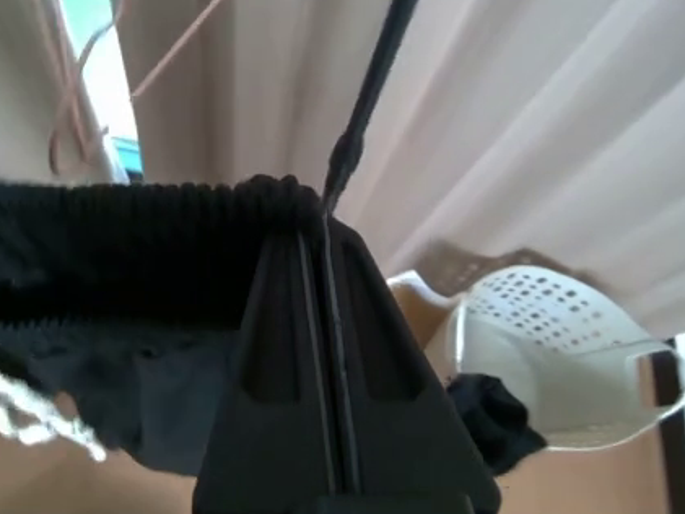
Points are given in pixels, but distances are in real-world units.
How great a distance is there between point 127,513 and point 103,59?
34.75 inches

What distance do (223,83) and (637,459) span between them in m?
1.269

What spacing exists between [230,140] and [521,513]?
1.051 meters

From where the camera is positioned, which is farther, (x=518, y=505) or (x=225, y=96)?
(x=518, y=505)

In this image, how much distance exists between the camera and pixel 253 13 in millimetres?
699

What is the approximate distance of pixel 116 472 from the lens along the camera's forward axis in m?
1.067

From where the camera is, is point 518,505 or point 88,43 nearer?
point 88,43

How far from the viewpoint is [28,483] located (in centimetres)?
99.8

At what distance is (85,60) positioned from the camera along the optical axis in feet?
2.433

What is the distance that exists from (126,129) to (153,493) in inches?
29.67

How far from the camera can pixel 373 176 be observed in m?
1.042

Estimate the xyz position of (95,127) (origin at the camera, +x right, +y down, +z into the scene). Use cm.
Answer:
(-45.5, -23.9, 91.4)

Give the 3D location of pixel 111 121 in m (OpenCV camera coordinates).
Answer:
(-0.433, -0.256, 0.936)

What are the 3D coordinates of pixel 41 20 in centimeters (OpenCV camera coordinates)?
(-40.3, -31.9, 65.4)

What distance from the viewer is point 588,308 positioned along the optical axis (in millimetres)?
1234

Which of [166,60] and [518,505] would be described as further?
[518,505]

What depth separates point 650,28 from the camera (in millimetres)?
696

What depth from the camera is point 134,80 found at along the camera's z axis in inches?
32.66

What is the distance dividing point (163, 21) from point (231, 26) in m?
0.095

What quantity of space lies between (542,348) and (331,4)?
95.6 centimetres

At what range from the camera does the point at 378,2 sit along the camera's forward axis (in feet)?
2.217
